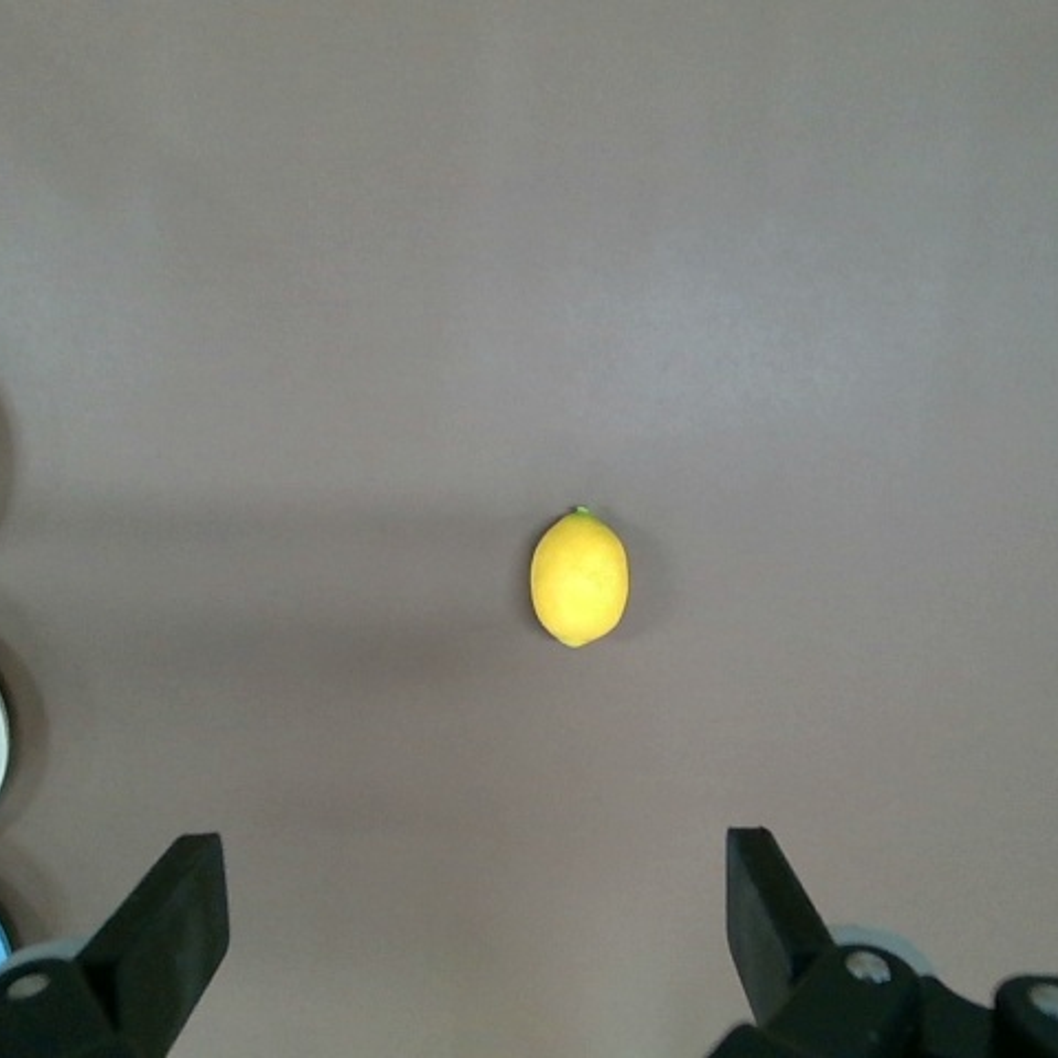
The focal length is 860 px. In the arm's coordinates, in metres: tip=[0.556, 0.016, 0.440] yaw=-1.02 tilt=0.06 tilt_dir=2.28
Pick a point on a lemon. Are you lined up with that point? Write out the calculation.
Lemon: at (580, 556)
Going straight down, the gripper lands at: (551, 544)
Gap right in the picture ≈ 0.019 m
Gap up in the picture ≈ -0.007 m
Picture right, in the arm's axes = (cos(yaw), sin(yaw)) = (cos(-1.02), sin(-1.02)) = (0.523, -0.852)
Picture up, in the arm's axes = (-sin(yaw), cos(yaw)) = (0.852, 0.523)
Move = gap right × picture right + gap up × picture up = 0.019 × (0.523, -0.852) + (-0.007) × (0.852, 0.523) = (0.004, -0.020) m
Target = tip + move = (0.556, 0.016) + (0.004, -0.020) = (0.560, -0.004) m
Distance to move = √(0.004² + (-0.020)²) = 0.02040 m
Lined up (within 0.02 m)? 0.02040 ≥ 0.02, so no
